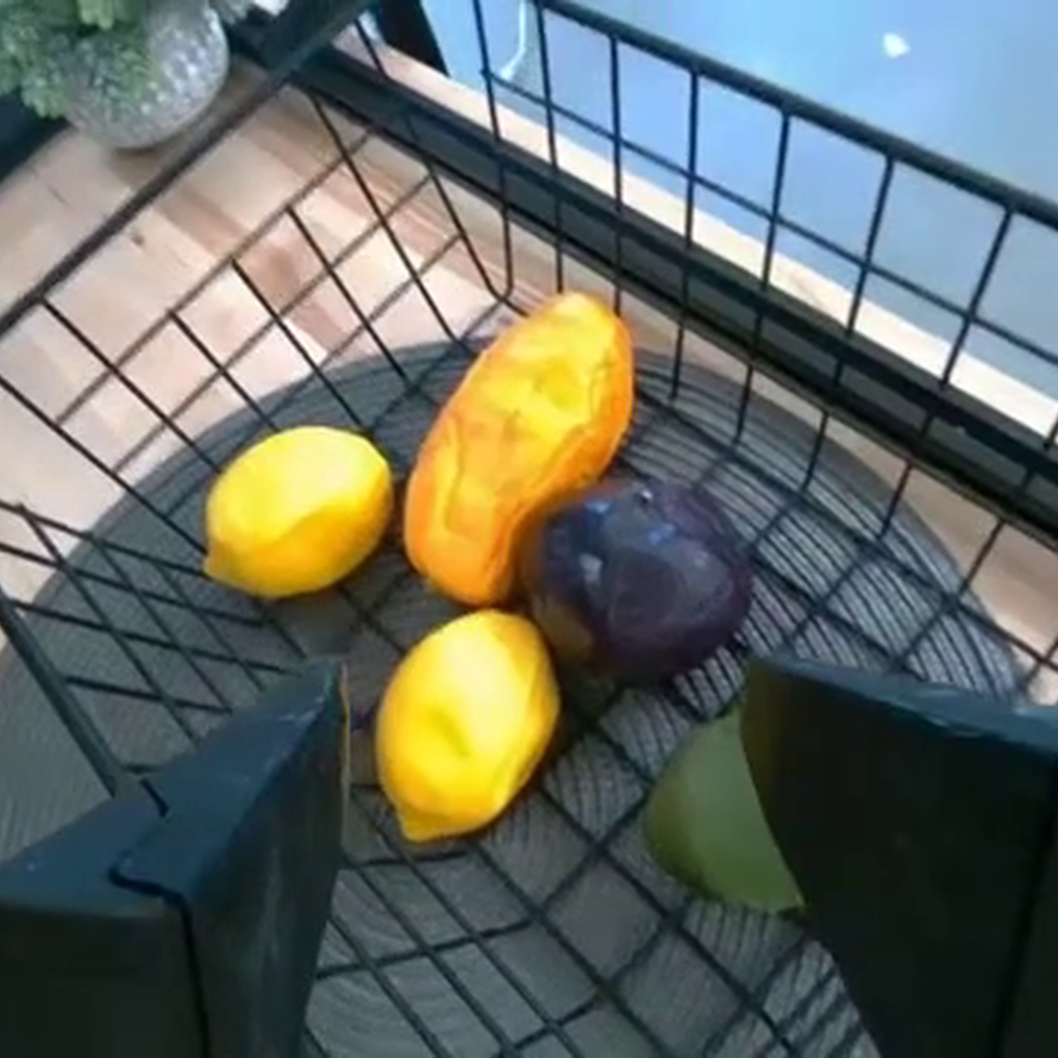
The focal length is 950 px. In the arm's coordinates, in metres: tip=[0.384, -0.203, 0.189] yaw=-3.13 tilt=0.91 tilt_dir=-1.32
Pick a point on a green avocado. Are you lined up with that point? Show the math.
Green avocado: pixel (709, 833)
Going straight down, the gripper lands at: (701, 919)
Gap right in the picture ~ 0.008 m
Gap up in the picture ~ 0.014 m
Picture right, in the arm's axes = (cos(yaw), sin(yaw)) = (cos(-3.13), sin(-3.13)) = (-1.000, -0.012)
Picture up, in the arm's axes = (-sin(yaw), cos(yaw)) = (0.012, -1.000)
Move = gap right * picture right + gap up * picture up = 0.008 * (-1.000, -0.012) + 0.014 * (0.012, -1.000) = (-0.008, -0.014) m
Goal = tip + move = (0.384, -0.203) + (-0.008, -0.014) = (0.376, -0.217) m
Distance to move = sqrt((-0.008)**2 + (-0.014)**2) = 0.016 m
Lined up (within 0.02 m)? 0.016 < 0.02, so yes
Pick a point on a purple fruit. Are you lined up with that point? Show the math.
Purple fruit: pixel (636, 571)
Going straight down, the gripper lands at: (701, 919)
Gap right in the picture ~ -0.002 m
Gap up in the picture ~ 0.082 m
Picture right, in the arm's axes = (cos(yaw), sin(yaw)) = (cos(-3.13), sin(-3.13)) = (-1.000, -0.012)
Picture up, in the arm's axes = (-sin(yaw), cos(yaw)) = (0.012, -1.000)
Move = gap right * picture right + gap up * picture up = -0.002 * (-1.000, -0.012) + 0.082 * (0.012, -1.000) = (0.003, -0.082) m
Goal = tip + move = (0.384, -0.203) + (0.003, -0.082) = (0.387, -0.285) m
Distance to move = sqrt(0.003**2 + (-0.082)**2) = 0.082 m
Lined up (within 0.02 m)? 0.082 >= 0.02, so no
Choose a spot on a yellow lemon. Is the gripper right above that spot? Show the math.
Yellow lemon: pixel (304, 489)
Going straight down, the gripper lands at: (701, 919)
Gap right in the picture ~ -0.110 m
Gap up in the picture ~ 0.133 m
Picture right, in the arm's axes = (cos(yaw), sin(yaw)) = (cos(-3.13), sin(-3.13)) = (-1.000, -0.012)
Picture up, in the arm's axes = (-sin(yaw), cos(yaw)) = (0.012, -1.000)
Move = gap right * picture right + gap up * picture up = -0.110 * (-1.000, -0.012) + 0.133 * (0.012, -1.000) = (0.112, -0.132) m
Goal = tip + move = (0.384, -0.203) + (0.112, -0.132) = (0.496, -0.335) m
Distance to move = sqrt(0.112**2 + (-0.132)**2) = 0.173 m
Lined up (within 0.02 m)? 0.173 >= 0.02, so no
